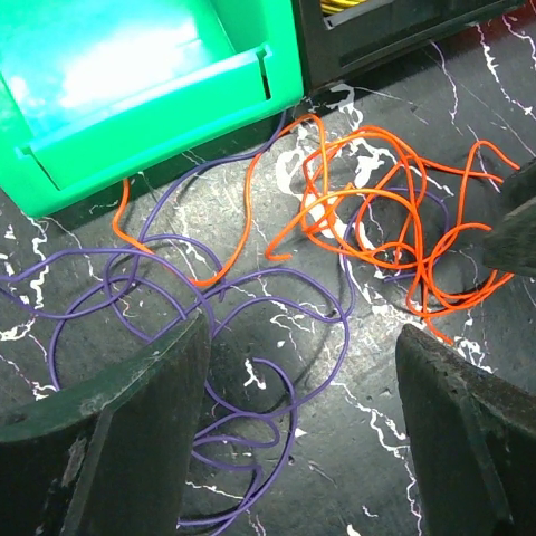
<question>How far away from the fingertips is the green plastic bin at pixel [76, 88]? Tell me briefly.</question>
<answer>Around 6.0 inches to the green plastic bin.</answer>
